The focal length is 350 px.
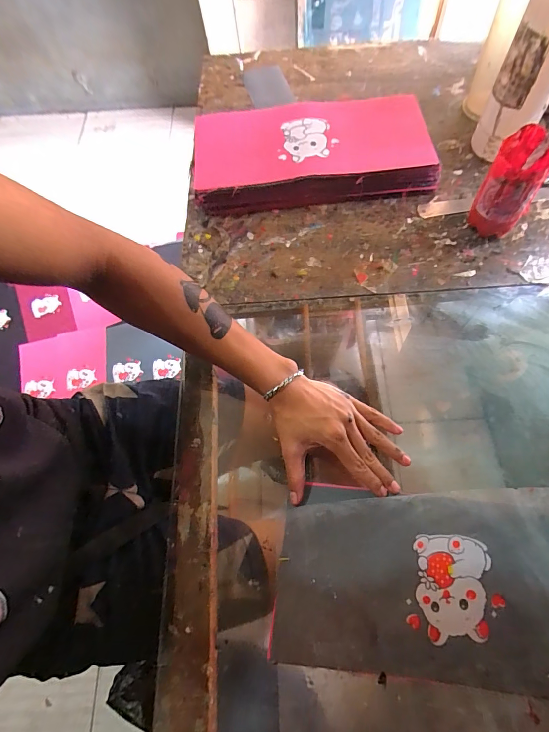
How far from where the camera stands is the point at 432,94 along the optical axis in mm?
647

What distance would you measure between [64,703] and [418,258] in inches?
48.41

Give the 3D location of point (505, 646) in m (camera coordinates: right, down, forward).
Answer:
(0.217, 0.262, 0.288)

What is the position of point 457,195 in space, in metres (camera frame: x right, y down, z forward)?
(0.287, -0.260, 0.533)

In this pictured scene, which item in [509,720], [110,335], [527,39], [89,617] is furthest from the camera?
[110,335]

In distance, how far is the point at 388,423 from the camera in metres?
0.39

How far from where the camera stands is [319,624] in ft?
1.04

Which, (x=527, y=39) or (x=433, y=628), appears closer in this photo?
(x=433, y=628)

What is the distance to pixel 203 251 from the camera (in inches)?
21.26

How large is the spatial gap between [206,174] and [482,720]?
0.80 m

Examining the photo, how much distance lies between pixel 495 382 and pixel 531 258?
8.07 inches

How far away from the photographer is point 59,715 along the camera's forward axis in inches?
31.94

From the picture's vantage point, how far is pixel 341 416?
0.37 m

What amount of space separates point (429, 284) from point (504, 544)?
33.2 centimetres

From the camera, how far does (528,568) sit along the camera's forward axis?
314mm

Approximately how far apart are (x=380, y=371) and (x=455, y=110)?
72.7cm

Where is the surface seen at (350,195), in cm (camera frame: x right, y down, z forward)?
(12.0, -25.3, 53.6)

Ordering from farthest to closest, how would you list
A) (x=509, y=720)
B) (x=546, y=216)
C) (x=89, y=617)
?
(x=546, y=216) → (x=89, y=617) → (x=509, y=720)

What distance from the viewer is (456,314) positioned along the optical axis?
0.46 meters

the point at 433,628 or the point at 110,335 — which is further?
the point at 110,335

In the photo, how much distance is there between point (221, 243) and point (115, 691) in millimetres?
829

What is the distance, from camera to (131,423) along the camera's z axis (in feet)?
1.59

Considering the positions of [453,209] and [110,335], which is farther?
[110,335]
